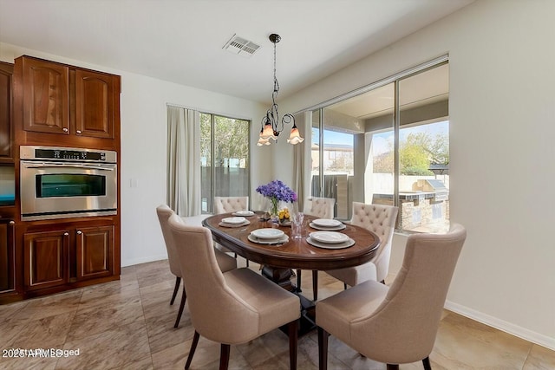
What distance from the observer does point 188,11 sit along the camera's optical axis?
2.20 m

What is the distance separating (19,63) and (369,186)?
4.22 m

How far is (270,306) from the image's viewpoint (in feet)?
4.47

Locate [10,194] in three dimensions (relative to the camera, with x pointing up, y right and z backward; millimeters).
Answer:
(-106, -2972, -2635)

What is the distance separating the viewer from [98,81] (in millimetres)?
2771

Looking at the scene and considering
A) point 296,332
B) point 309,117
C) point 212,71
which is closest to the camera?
point 296,332

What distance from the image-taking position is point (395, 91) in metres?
2.93

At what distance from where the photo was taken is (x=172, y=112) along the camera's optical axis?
3.87 m

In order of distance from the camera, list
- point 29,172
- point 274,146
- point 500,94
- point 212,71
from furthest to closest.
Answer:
point 274,146
point 212,71
point 29,172
point 500,94

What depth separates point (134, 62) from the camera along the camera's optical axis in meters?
3.17

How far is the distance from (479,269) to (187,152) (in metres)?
4.04

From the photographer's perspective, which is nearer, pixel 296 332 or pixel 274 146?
pixel 296 332

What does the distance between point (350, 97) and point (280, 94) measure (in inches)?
59.0

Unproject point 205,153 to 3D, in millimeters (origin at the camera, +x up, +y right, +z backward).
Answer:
(564, -1308, -4270)

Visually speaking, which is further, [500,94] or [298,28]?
[298,28]

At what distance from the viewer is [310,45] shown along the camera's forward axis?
2.78 m

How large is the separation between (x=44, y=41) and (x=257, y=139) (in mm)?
3167

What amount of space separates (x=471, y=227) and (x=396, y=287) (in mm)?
1715

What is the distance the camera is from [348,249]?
147cm

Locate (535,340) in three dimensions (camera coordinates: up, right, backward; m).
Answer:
(-1.19, 1.98, -1.81)

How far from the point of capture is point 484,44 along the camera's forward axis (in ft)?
6.89

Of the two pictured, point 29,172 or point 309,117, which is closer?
point 29,172

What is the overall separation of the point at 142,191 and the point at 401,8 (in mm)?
3868
